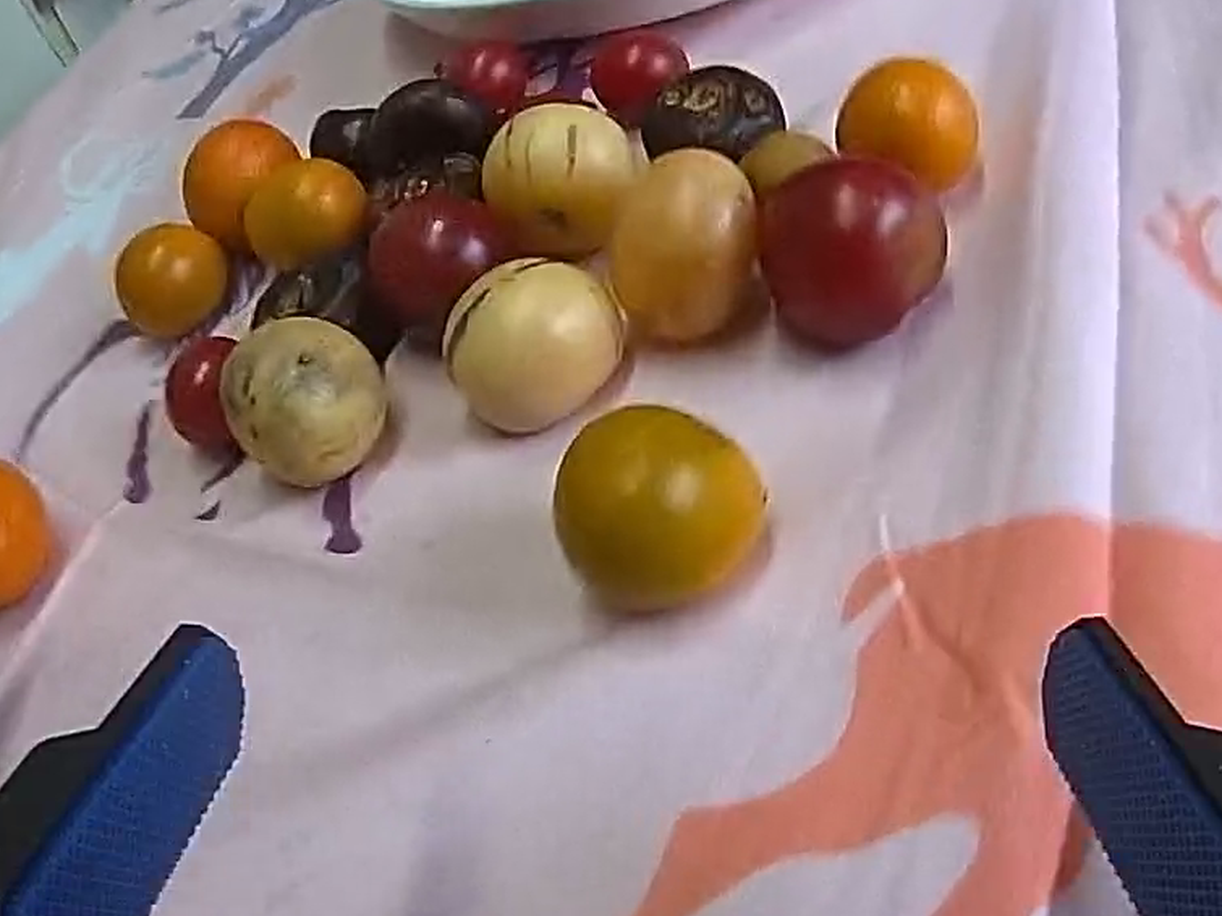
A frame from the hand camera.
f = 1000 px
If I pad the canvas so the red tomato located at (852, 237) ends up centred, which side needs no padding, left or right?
left
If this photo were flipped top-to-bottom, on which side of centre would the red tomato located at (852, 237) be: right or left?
right
